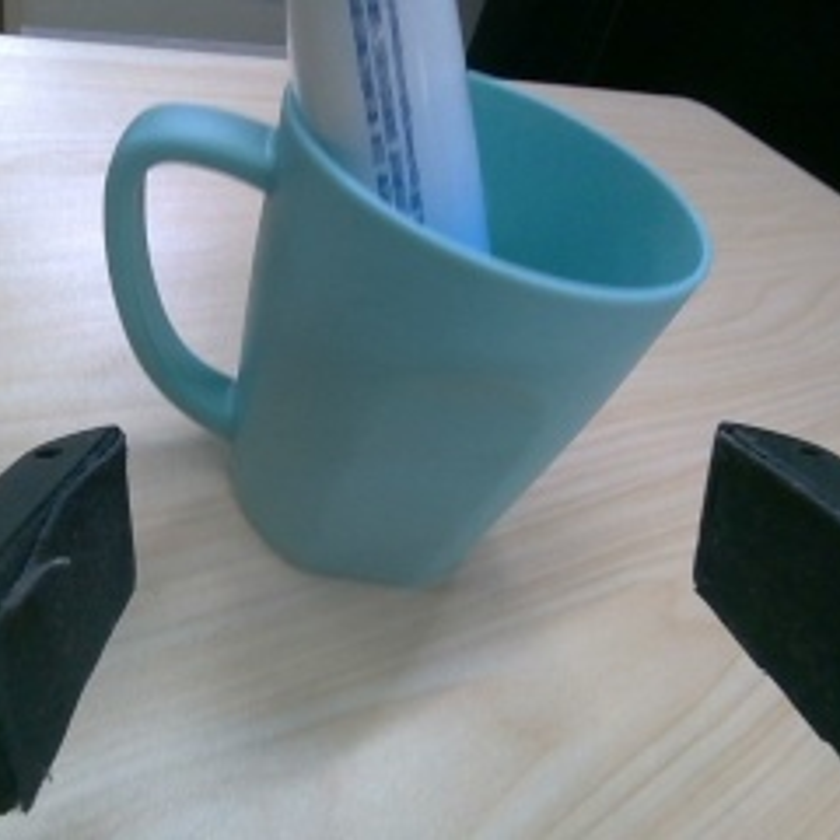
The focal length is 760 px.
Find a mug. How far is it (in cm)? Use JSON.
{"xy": [425, 369], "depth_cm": 13.2}
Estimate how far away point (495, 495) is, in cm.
16.4
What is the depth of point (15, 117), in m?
0.297
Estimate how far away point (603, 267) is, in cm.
17.6
